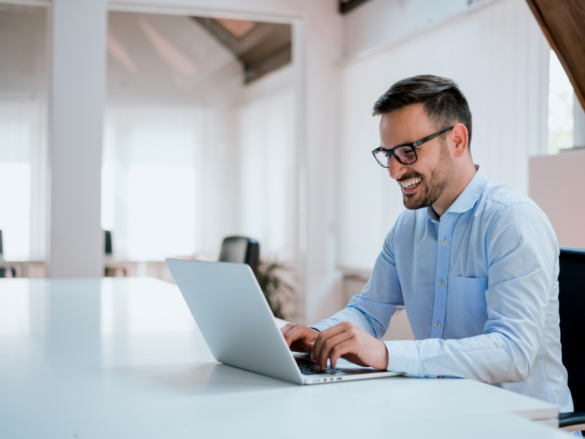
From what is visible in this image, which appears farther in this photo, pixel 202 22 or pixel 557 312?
pixel 202 22

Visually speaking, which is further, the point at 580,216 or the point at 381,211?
the point at 381,211

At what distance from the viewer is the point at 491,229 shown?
1.54m

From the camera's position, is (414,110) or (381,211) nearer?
(414,110)

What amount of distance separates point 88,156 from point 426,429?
15.2 feet

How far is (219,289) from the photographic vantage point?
1.22 m

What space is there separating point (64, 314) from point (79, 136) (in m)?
3.25

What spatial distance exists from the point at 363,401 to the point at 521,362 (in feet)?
1.41

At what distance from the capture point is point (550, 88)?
11.1ft

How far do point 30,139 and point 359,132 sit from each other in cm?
252

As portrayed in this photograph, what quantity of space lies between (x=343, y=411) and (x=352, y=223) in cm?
447

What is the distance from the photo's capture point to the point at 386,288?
186 centimetres

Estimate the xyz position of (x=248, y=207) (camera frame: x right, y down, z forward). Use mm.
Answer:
(-373, -105, 5687)

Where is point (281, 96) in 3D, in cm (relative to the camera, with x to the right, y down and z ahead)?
(-9, -106, 580)

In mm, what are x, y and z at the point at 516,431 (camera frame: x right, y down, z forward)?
(293, 277, 876)

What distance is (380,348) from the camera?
48.5 inches

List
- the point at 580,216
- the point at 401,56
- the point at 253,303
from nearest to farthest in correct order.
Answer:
the point at 253,303, the point at 580,216, the point at 401,56

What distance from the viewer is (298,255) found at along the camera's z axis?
5726 millimetres

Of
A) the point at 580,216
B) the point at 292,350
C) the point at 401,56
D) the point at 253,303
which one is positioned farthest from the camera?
the point at 401,56

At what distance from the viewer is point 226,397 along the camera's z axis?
1070 millimetres

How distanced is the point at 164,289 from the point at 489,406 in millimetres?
2095

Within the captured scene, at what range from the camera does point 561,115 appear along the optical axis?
3.30 meters

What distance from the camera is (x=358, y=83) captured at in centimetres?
536
